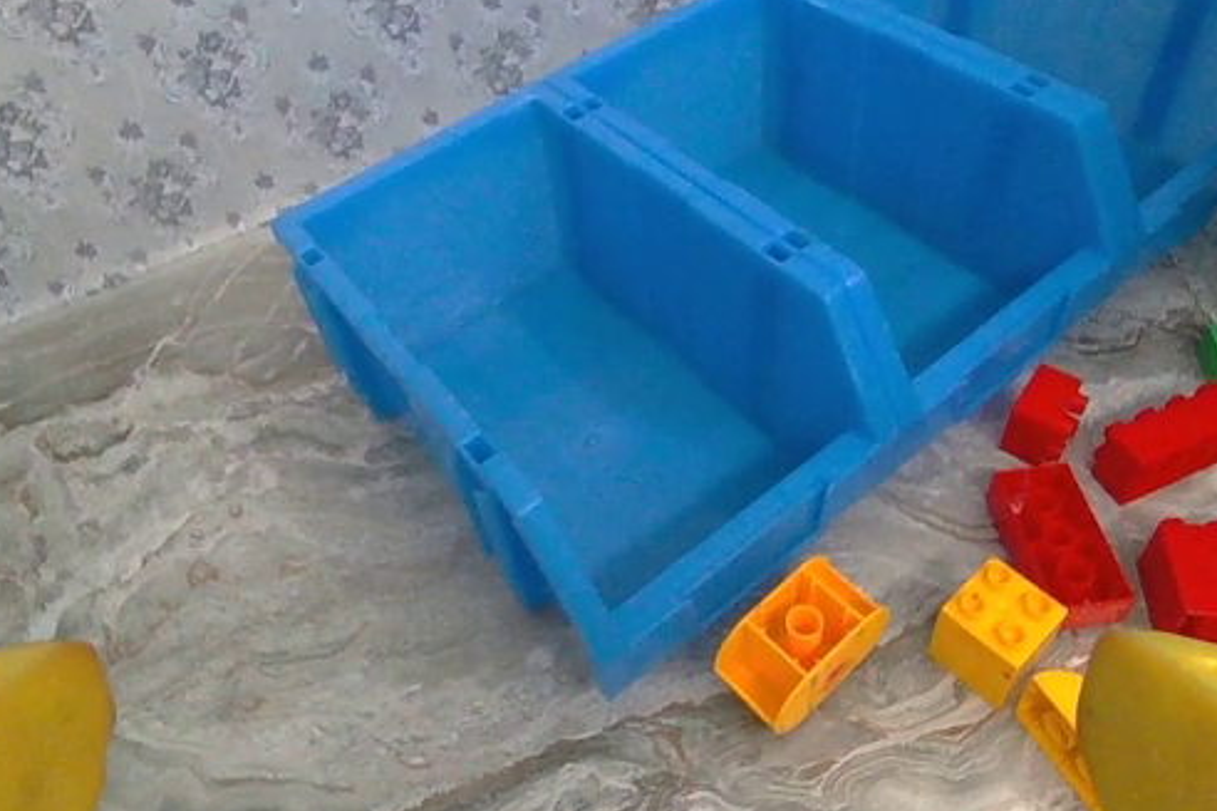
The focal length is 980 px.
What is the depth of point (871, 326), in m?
0.375
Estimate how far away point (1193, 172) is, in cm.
46.5
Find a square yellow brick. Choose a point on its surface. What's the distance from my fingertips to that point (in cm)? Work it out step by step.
Where the fingertips would meet: at (588, 692), depth ≈ 9.3 cm
Square yellow brick: at (1000, 621), depth ≈ 34.8 cm
Ahead = object depth - fingertip depth = 34.8 - 9.3 = 25.5 cm
Right of the fingertips ≈ 15.2 cm
Down from the fingertips ≈ 7.1 cm
Distance = √(ahead² + right² + down²) = √(25.5² + 15.2² + 7.1²) = 30.5 cm
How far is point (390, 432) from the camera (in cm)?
49.2
